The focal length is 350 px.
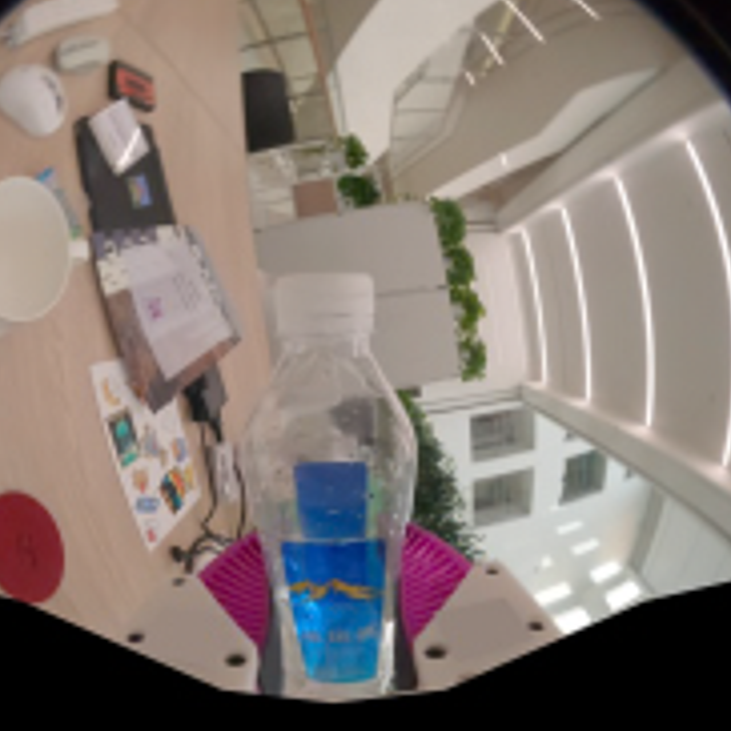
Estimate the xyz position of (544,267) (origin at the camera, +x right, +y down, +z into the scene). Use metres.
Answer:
(3.942, -2.176, 6.756)

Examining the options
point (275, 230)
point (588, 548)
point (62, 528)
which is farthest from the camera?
point (588, 548)

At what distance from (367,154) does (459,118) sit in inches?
124.05

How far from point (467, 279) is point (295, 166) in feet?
7.263

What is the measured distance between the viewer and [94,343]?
0.269 meters

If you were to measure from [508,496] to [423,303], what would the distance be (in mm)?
5392

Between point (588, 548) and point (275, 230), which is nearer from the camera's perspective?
point (275, 230)

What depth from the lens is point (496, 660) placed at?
53 mm

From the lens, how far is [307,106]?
3.643 m

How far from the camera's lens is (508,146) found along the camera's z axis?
13.697 ft

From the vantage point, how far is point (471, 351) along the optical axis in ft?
10.083

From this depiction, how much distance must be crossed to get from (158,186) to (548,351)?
26.242 ft

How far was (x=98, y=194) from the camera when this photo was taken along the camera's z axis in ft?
0.849

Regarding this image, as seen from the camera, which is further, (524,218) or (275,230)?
(524,218)

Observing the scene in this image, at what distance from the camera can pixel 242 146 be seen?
87.6 cm

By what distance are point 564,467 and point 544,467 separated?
0.479 meters

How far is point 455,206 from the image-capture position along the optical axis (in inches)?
113.12

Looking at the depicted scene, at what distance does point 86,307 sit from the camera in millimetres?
260

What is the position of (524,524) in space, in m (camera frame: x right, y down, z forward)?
(3.227, 3.075, 5.941)

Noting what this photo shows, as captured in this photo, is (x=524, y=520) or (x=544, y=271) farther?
(x=544, y=271)

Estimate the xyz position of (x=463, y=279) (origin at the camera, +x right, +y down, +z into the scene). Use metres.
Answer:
(0.890, -0.777, 3.008)

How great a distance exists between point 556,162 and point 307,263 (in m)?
5.289

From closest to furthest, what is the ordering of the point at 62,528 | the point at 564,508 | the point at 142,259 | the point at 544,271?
the point at 62,528
the point at 142,259
the point at 564,508
the point at 544,271
